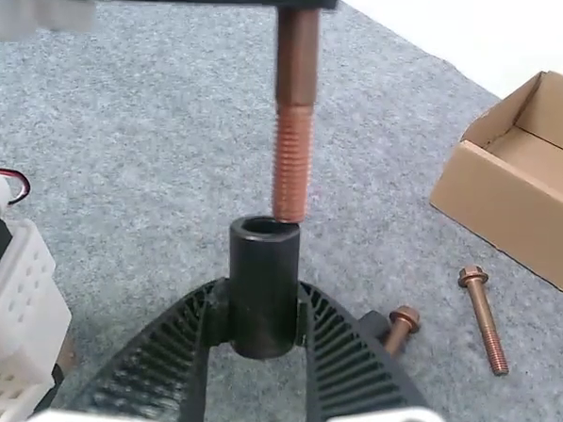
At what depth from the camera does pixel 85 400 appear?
7.8 cm

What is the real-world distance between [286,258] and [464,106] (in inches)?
17.09

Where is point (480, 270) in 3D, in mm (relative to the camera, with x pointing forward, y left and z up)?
(303, -142, -43)

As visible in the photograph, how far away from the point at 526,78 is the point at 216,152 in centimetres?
35.8

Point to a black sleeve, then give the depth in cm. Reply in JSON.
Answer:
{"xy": [264, 282], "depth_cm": 11.5}

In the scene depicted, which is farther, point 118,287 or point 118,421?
point 118,287

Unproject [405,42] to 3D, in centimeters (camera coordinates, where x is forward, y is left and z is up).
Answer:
(56.5, -16.3, 22.3)

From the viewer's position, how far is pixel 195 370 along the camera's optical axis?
0.09 metres

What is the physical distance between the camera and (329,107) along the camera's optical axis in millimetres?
443

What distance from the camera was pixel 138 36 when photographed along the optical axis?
49.4 centimetres

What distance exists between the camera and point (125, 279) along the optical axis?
28.4 cm

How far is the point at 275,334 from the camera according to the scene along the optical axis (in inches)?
4.73

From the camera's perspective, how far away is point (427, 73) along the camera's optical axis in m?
0.52

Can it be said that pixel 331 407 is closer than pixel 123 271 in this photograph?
Yes

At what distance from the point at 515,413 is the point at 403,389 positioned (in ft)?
0.73

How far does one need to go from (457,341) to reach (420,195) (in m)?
0.14

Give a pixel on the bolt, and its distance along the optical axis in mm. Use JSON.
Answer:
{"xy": [293, 131], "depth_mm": 114}

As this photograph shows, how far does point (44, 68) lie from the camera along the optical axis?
1.415 feet

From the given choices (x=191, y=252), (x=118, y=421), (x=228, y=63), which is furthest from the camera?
(x=228, y=63)
